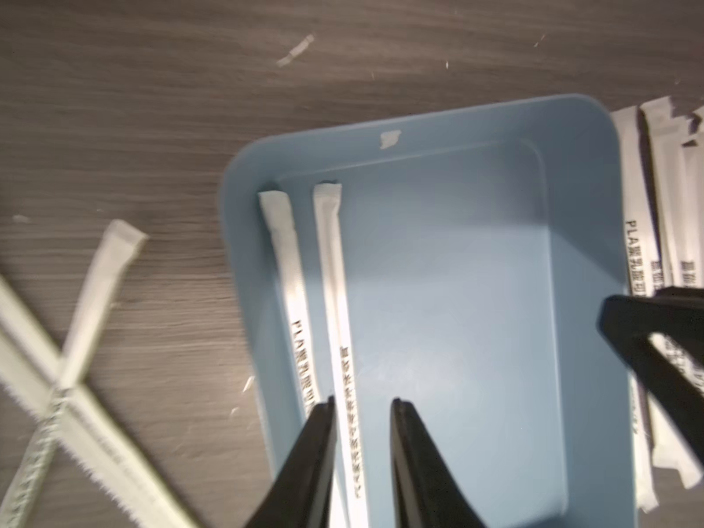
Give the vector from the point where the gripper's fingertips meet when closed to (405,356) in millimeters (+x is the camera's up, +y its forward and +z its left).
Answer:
(-2, 74, -29)

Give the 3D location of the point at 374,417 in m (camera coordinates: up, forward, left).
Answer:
(-0.083, 0.173, -0.013)

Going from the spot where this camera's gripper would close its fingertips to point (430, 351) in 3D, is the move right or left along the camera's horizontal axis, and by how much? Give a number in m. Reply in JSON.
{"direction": "right", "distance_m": 0.045}

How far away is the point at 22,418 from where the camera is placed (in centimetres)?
16.1

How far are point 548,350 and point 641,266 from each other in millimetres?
79

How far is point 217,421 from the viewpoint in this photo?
0.173 m

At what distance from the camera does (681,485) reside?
219mm

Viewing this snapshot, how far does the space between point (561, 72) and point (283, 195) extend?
0.176m

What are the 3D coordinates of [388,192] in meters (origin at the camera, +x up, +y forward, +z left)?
(0.037, 0.161, -0.020)

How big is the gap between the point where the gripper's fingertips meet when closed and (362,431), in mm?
89

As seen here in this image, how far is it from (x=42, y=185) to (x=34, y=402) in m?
0.107

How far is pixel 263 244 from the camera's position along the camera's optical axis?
15.1 centimetres

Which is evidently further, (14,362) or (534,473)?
(534,473)

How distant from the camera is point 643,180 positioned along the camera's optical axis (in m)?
0.183

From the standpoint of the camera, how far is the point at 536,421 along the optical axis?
0.191 meters

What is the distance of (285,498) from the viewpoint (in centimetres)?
6.3

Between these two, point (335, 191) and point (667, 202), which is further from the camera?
point (667, 202)

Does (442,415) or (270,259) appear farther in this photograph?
(442,415)

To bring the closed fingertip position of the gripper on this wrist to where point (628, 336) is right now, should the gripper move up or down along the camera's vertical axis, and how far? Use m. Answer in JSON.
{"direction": "up", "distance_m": 0.025}

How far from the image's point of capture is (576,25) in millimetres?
168

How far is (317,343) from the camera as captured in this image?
0.165 meters

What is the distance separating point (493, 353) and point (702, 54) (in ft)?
0.730

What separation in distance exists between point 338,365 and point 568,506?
184 mm

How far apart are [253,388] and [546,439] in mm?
189

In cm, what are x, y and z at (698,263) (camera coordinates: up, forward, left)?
(0.0, 18.6, -22.2)
